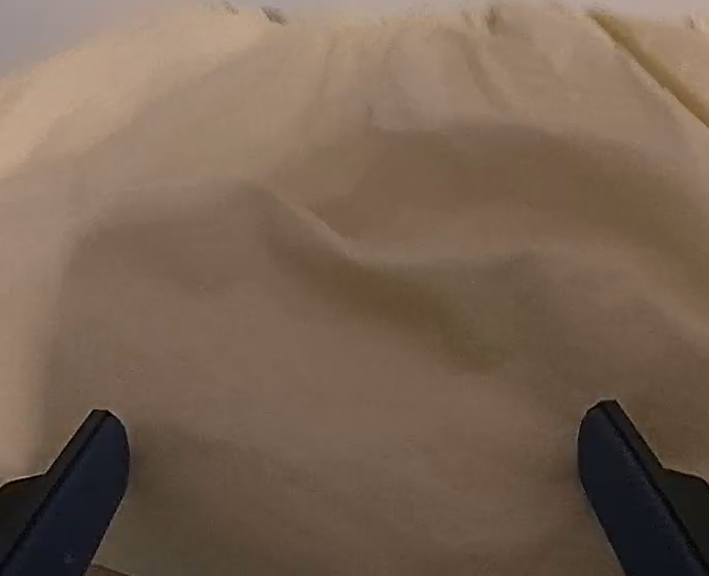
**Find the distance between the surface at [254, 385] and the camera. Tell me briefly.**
Estimated at 13.1 centimeters.

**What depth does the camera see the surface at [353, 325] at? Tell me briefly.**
Maybe 13.5 centimeters.

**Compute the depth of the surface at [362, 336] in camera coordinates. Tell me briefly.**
Maybe 13.3 centimeters.

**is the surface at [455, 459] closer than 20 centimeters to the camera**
Yes.

